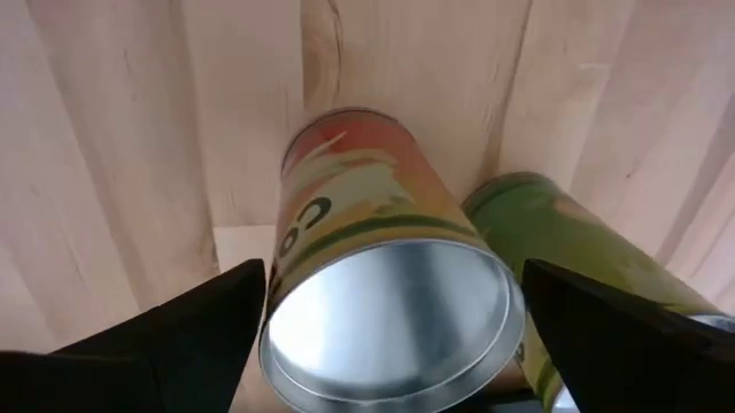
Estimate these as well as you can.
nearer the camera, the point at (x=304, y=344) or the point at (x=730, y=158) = The point at (x=304, y=344)
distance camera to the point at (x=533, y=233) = 0.155 metres
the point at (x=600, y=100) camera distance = 0.177 metres
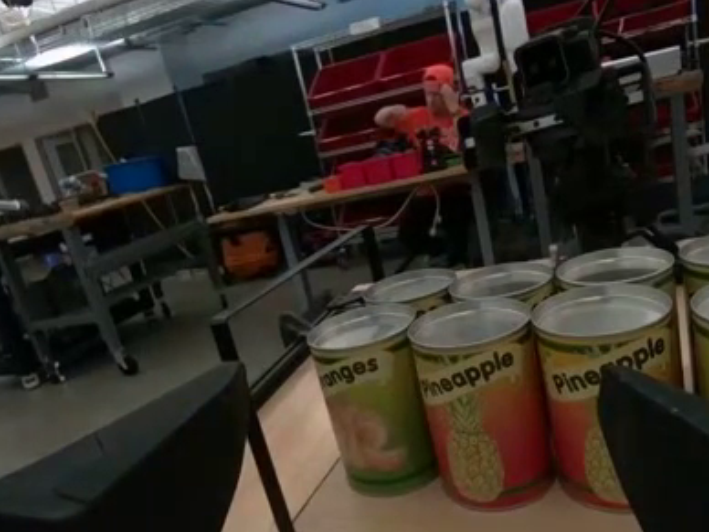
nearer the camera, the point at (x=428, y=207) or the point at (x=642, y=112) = The point at (x=642, y=112)
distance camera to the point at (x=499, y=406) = 0.287 metres
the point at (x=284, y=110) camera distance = 4.077 metres
